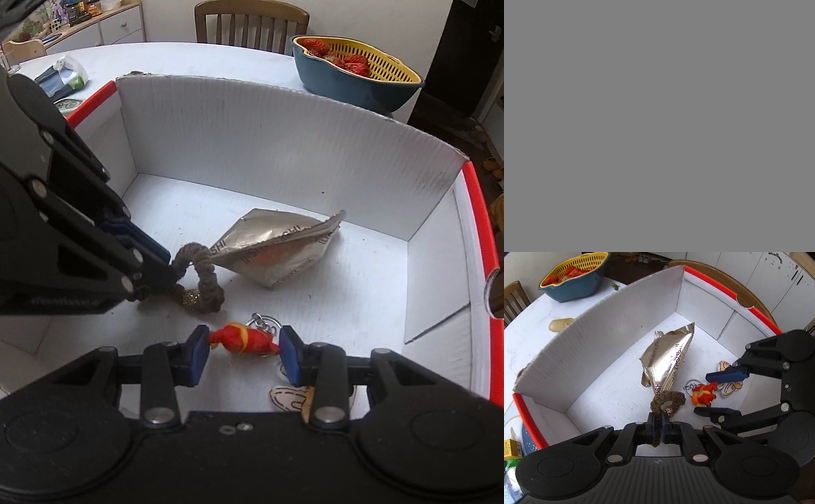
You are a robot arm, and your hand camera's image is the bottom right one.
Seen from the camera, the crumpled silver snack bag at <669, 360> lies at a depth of 17 centimetres.
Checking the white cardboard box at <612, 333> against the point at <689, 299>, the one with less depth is the white cardboard box at <612, 333>.
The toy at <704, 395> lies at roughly 17 centimetres from the camera.
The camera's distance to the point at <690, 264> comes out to 34 centimetres.
